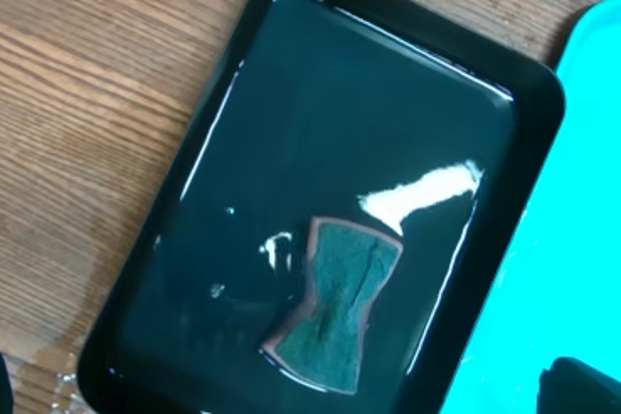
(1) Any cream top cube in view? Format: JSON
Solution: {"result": false}
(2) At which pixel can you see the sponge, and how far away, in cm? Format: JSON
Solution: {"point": [334, 297], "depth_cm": 30.3}
